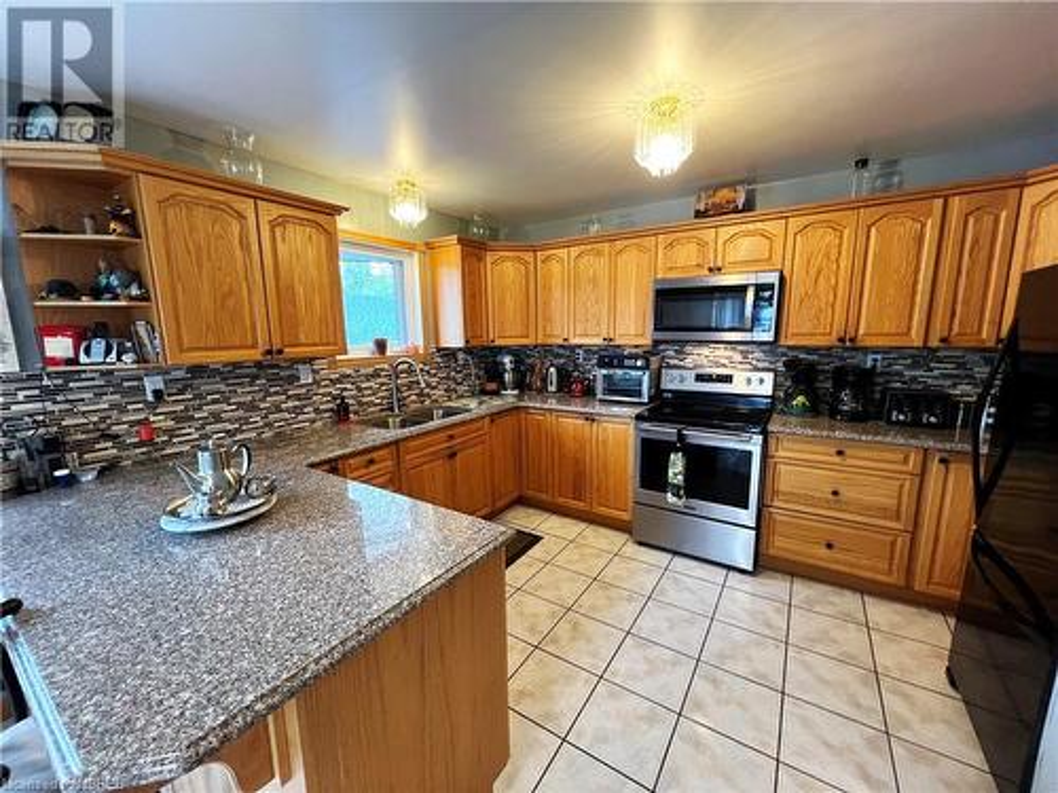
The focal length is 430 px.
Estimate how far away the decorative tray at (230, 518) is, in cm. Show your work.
Edge pixels: (160, 516), (268, 511)
Real span: about 33.7 cm
Apparent span = sqrt((268 - 160)^2 + (516 - 511)^2) = 108 px
Distance from the camera = focal length * real span / apparent span = 430 * 33.7 / 108 = 134.2 cm
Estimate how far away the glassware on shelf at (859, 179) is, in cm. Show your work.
Edge pixels: (862, 156), (859, 197)
Real span: about 24.0 cm
Apparent span = sqrt((862 - 859)^2 + (197 - 156)^2) = 41 px
Distance from the camera = focal length * real span / apparent span = 430 * 24.0 / 41 = 251.7 cm
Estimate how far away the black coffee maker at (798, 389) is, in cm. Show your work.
Edge pixels: (802, 358), (799, 414)
Real span: about 35.9 cm
Apparent span = sqrt((802 - 799)^2 + (414 - 358)^2) = 56 px
Distance from the camera = focal length * real span / apparent span = 430 * 35.9 / 56 = 275.7 cm
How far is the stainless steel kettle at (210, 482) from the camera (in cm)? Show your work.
Edge pixels: (213, 439), (213, 516)
Real span: about 24.5 cm
Apparent span = 516 - 439 = 77 px
Distance from the camera = focal length * real span / apparent span = 430 * 24.5 / 77 = 136.8 cm
